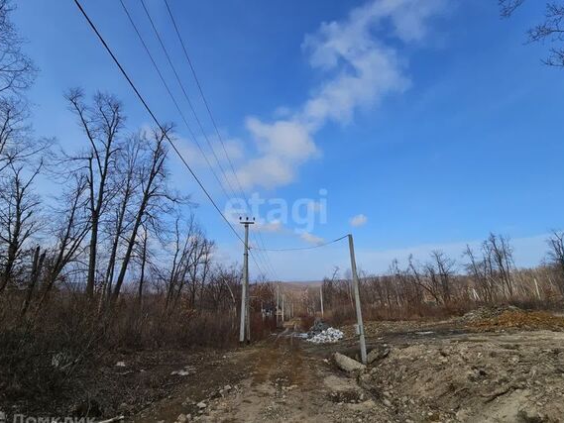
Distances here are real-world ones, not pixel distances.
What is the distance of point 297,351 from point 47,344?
14.4m

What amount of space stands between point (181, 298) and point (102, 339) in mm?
21874

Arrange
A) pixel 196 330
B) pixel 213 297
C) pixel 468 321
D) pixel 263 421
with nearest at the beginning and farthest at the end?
pixel 263 421
pixel 196 330
pixel 468 321
pixel 213 297

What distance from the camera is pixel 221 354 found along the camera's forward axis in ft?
63.7

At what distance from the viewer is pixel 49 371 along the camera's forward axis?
23.9ft

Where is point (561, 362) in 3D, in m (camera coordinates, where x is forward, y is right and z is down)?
(7.52, 5.65, 3.06)

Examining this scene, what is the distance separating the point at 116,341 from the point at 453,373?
36.0 feet

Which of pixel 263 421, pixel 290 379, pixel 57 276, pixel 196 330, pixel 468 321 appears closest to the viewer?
pixel 263 421

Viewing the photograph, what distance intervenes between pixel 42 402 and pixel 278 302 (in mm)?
73654

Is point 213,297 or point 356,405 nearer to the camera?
point 356,405

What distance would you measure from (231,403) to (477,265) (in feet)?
206

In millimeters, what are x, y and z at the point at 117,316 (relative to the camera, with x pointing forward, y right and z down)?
(14925, -6743, 4317)

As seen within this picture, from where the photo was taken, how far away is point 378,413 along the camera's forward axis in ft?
24.7

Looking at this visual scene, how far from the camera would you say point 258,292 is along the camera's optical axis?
6874 cm

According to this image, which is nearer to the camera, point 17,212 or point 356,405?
point 356,405

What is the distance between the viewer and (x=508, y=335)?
15013 mm

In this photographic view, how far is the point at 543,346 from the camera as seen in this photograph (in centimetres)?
978

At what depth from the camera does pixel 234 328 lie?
95.3ft

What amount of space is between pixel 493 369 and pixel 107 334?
10.2m

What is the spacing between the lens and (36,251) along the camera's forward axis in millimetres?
9394

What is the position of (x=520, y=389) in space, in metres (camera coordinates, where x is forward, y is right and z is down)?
(6.97, 4.49, 3.36)

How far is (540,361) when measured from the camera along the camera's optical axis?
306 inches
